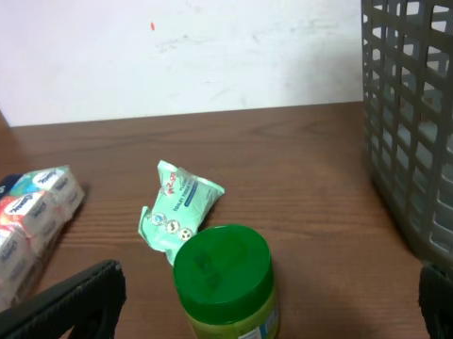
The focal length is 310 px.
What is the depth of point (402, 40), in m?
0.223
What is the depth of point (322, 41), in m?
0.547
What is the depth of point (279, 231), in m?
0.337
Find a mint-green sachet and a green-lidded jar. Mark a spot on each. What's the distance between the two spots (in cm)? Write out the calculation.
Mint-green sachet: pixel (189, 194), depth ≈ 33.8 cm
Green-lidded jar: pixel (223, 265), depth ≈ 20.3 cm
Gap in the image plane ≈ 6.8 cm
Depth gap = 33.8 - 20.3 = 13.5 cm
Total distance = √(gap in the image plane² + depth gap²) = √(6.8² + 13.5²) = 15.1 cm
